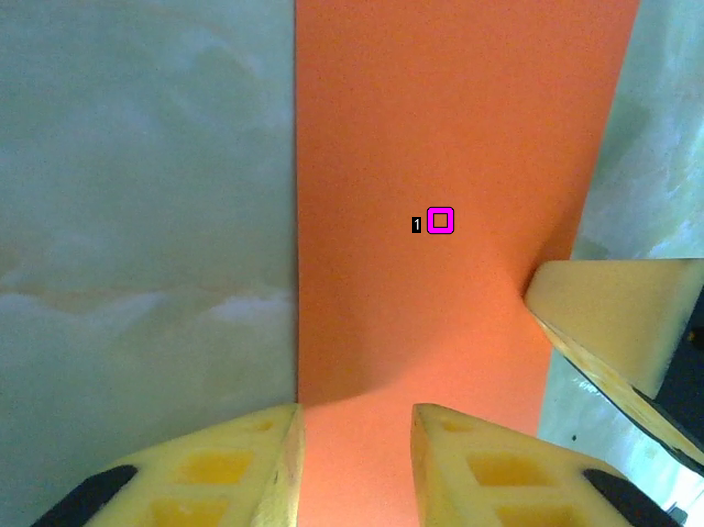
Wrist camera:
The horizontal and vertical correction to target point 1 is 1.9 cm right and 3.2 cm up.
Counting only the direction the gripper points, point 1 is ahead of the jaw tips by 2.4 cm.
